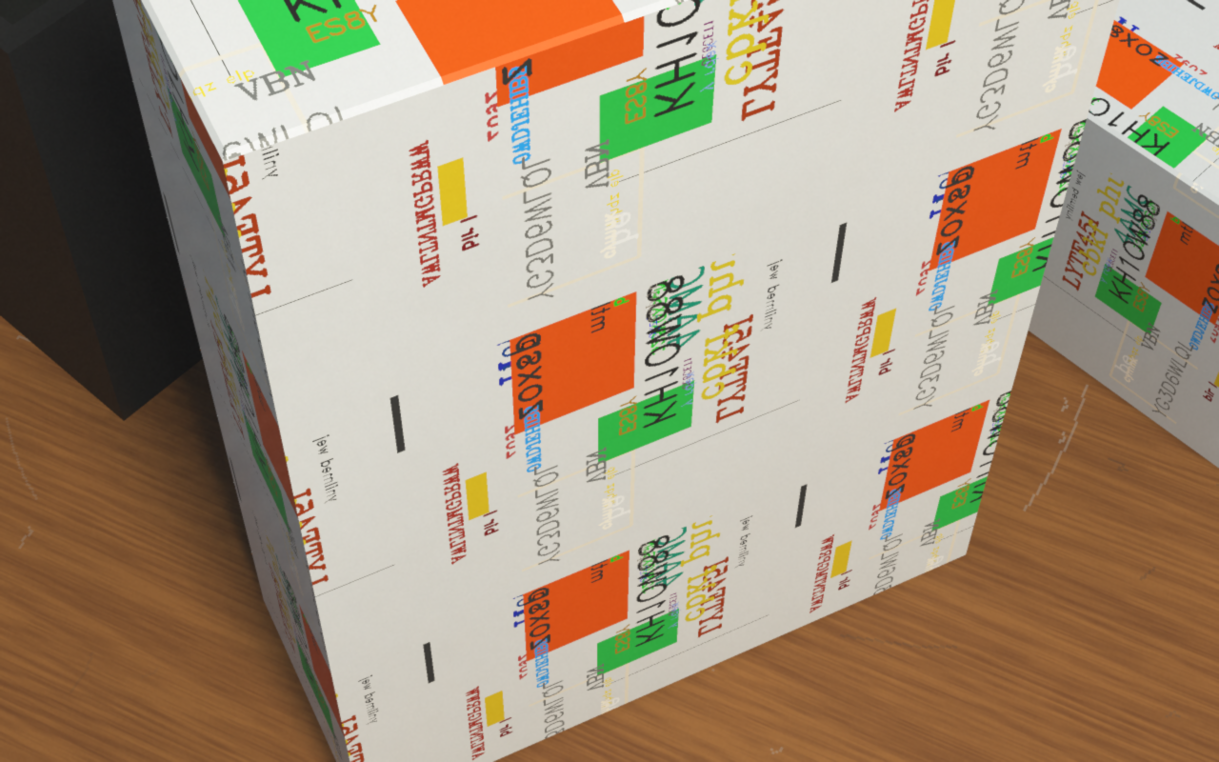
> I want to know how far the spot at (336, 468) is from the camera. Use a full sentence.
Looking through the camera, the spot at (336, 468) is about 336 millimetres away.
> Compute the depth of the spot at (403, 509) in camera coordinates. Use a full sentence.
The distance from the camera to the spot at (403, 509) is 354 millimetres.
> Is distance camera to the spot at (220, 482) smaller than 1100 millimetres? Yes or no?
yes
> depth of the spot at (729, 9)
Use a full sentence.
The depth of the spot at (729, 9) is 294 millimetres.
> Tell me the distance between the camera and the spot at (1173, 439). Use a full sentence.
The distance between the lens and the spot at (1173, 439) is 492 millimetres.
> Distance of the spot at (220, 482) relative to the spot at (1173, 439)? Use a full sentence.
From the spot at (1173, 439) to the spot at (220, 482) it is 217 millimetres.
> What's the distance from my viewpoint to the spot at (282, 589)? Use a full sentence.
The camera sees the spot at (282, 589) at a depth of 414 millimetres.
